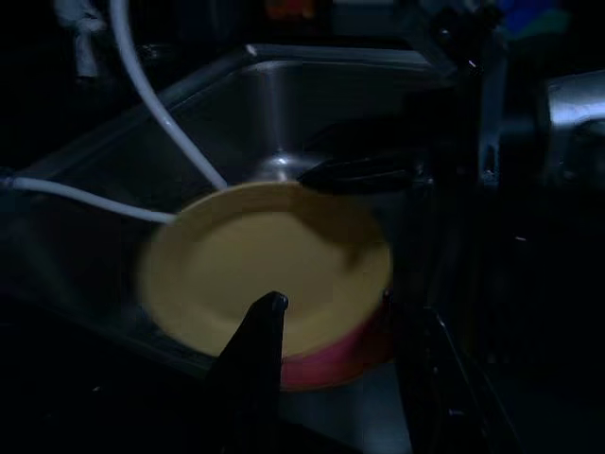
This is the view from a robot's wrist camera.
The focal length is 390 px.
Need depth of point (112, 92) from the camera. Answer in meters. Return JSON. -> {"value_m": 0.418}
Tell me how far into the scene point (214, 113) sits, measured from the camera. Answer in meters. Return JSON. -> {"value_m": 0.501}
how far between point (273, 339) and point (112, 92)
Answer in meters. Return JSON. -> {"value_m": 0.428}
